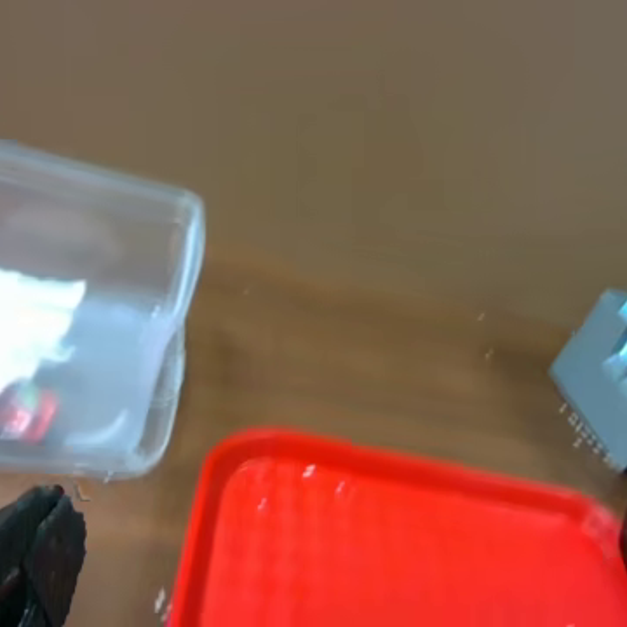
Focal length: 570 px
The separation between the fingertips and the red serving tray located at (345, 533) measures 0.250 meters.
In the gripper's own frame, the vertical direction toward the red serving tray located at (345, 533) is down.
